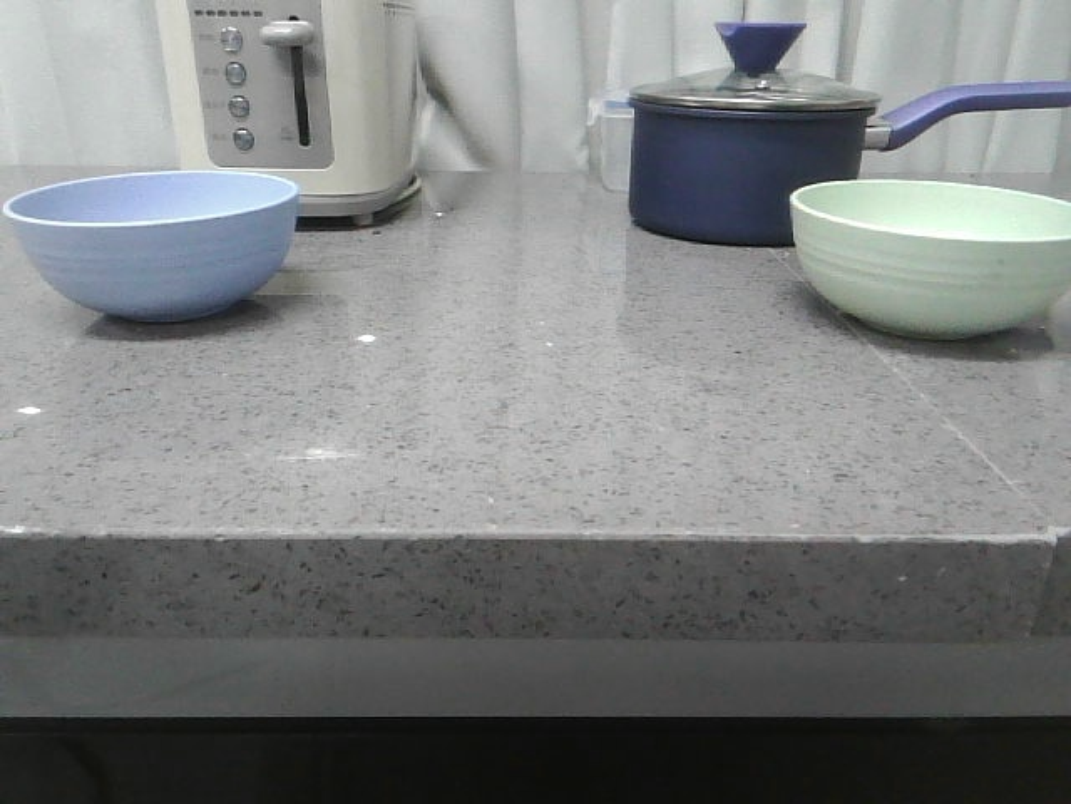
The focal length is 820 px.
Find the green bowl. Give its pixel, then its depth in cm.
(936, 260), 34.1 cm
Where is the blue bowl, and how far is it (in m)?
(131, 245), 0.356 m
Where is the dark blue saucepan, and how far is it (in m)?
(725, 158), 0.525 m
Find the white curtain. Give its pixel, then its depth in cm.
(502, 84), 83.8 cm
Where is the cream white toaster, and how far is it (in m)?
(320, 96), 0.544 m
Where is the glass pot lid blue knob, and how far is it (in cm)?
(760, 47), 55.3 cm
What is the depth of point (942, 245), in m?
0.337
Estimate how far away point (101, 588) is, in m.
0.251
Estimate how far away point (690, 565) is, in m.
0.247
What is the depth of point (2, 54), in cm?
80.0
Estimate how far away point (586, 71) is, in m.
0.837
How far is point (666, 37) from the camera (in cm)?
78.9
